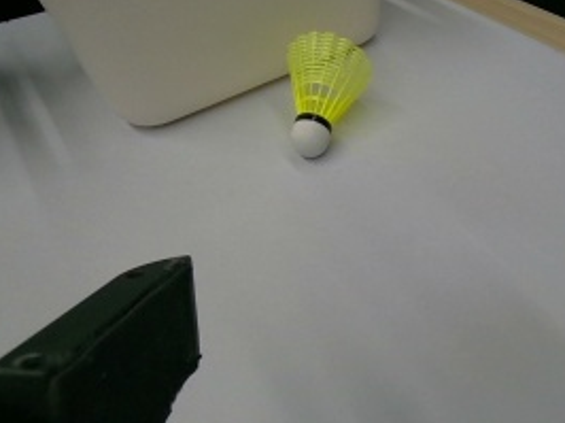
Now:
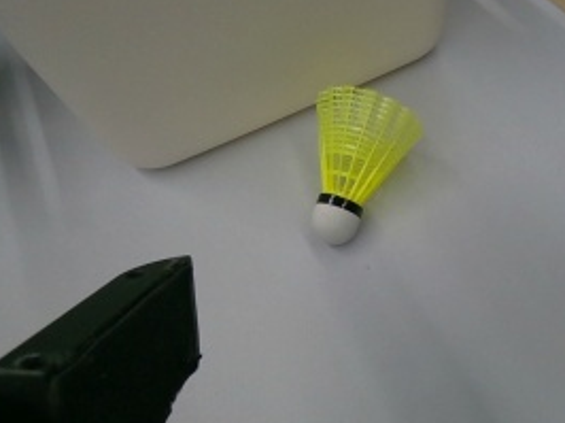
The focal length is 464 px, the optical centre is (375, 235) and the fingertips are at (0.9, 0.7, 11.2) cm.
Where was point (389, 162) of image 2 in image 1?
[349, 90]
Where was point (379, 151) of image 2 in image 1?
[340, 80]
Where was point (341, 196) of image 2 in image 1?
[314, 113]
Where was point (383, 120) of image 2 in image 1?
[341, 55]
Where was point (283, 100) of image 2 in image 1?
[260, 66]
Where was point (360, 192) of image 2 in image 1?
[328, 111]
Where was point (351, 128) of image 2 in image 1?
[316, 62]
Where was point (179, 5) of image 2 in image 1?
out of view
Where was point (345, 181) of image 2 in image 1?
[315, 103]
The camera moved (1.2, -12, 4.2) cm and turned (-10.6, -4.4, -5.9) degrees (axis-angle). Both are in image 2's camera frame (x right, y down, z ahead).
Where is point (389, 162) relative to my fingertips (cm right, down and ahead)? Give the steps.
Match in image 1: (349, 90)
Lens distortion: small
Corrected for the turn = (349, 90) rotated by (10.6, 4.4, 5.9) degrees = (405, -11)
Parallax in y = -11 - 162 = -173 px
Pixels from centre = -11 - 235 = -246 px
Depth = (focal length * move down - pixels from centre * move ahead) / parallax = (464 * (-12) - (-246) * 4.2) / (-173) = (-5568 - (-1033.2)) / (-173) = -4534.8 / (-173) = 26.2 cm
Right of the camera = (x - centre x) * depth / focal length = (389 - 375) * 26.2 / 464 = 0.8 cm
Down from the camera = (y - centre y) * depth / focal length = (162 - 235) * 26.2 / 464 = -4.1 cm
From the fingertips = (right, down, depth) - fingertips = (0.8, -4.1, 26.2) - (0.9, 0.7, 11.2) = (-0.1, -4.8, 15.0) cm
If I closed now, would that point be between the fingertips? no
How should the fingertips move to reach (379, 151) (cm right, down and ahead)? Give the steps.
Match in image 1: (340, 80)
Lens distortion: small
Corrected for the turn = (340, 80) rotated by (10.6, 4.4, 5.9) degrees = (396, -24)
Parallax in y = -24 - 151 = -175 px
Pixels from centre = -24 - 235 = -259 px
Depth = (focal length * move down - pixels from centre * move ahead) / parallax = (464 * (-12) - (-259) * 4.2) / (-175) = (-5568 - (-1087.8)) / (-175) = -4480.2 / (-175) = 25.6 cm
Right of the camera = (x - centre x) * depth / focal length = (379 - 375) * 25.6 / 464 = 0.2 cm
Down from the camera = (y - centre y) * depth / focal length = (151 - 235) * 25.6 / 464 = -4.6 cm
From the fingertips = (right, down, depth) - fingertips = (0.2, -4.6, 25.6) - (0.9, 0.7, 11.2) = (-0.7, -5.3, 14.4) cm
If I closed now, would that point be between the fingertips? no
